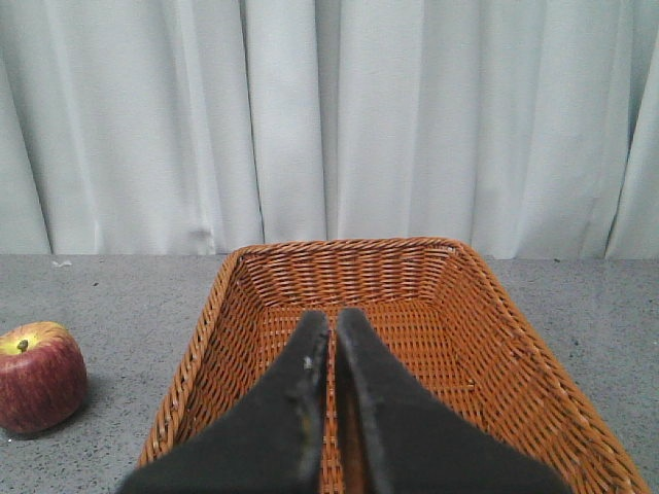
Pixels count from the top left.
<question>I'm aiming for the reddish apple: left or right from here?</question>
<answer>left</answer>
<question>Is the reddish apple still farther away than 500 mm along the line the tool tip is pointing?</question>
<answer>no</answer>
